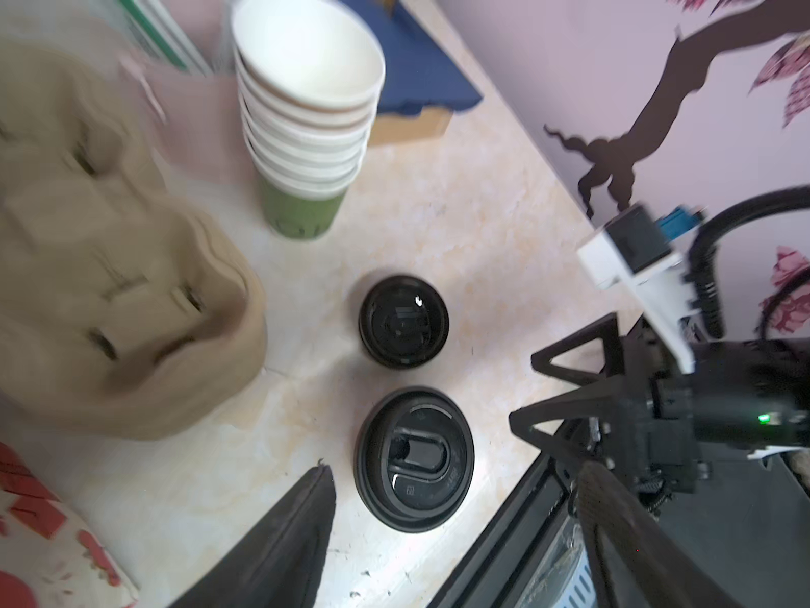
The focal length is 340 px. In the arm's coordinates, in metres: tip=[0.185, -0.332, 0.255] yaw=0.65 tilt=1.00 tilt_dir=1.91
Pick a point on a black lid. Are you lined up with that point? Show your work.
Black lid: pixel (415, 450)
Going straight down, the gripper lands at: (329, 481)
Error right in the picture ≈ 0.040 m
Error up in the picture ≈ 0.018 m
Picture right, in the arm's axes = (cos(yaw), sin(yaw)) = (cos(0.65), sin(0.65)) = (0.796, 0.605)
Picture up, in the arm's axes = (-sin(yaw), cos(yaw)) = (-0.605, 0.796)
Move = error right · picture right + error up · picture up = 0.040 · (0.796, 0.605) + 0.018 · (-0.605, 0.796) = (0.021, 0.039) m
Goal = tip + move = (0.185, -0.332) + (0.021, 0.039) = (0.206, -0.293) m
Distance to move = √(0.021² + 0.039²) = 0.044 m
Lined up (within 0.02 m)? 0.044 ≥ 0.02, so no
